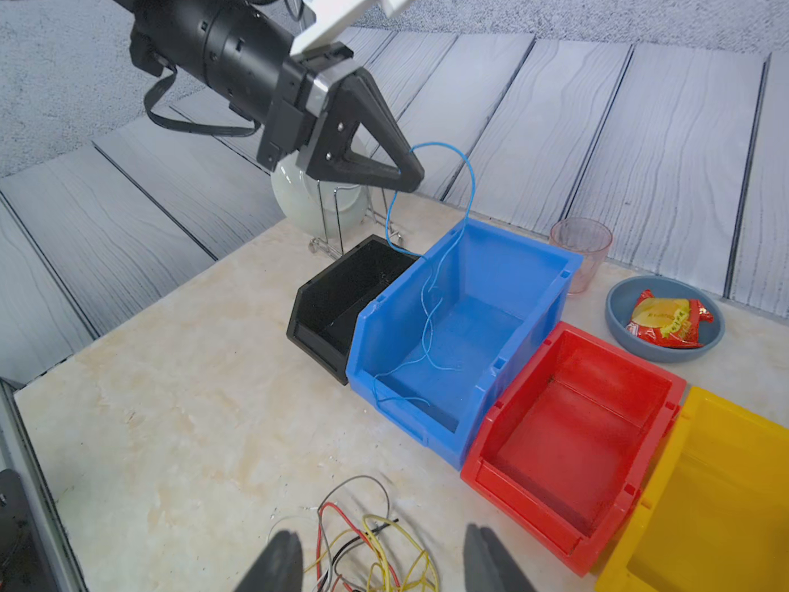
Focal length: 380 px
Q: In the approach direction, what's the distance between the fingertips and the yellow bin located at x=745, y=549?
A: 14.1cm more.
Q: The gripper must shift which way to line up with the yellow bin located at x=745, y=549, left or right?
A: Right, judging by the image.
